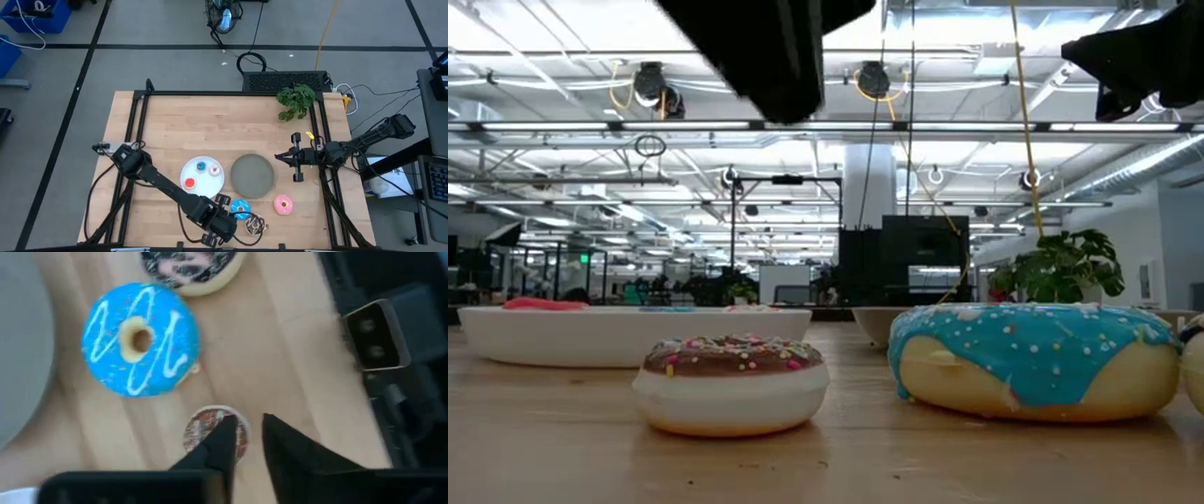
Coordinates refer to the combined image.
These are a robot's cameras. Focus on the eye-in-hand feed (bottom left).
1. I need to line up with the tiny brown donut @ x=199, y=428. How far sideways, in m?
Left: 0.031m.
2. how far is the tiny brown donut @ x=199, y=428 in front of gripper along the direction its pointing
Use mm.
63mm.
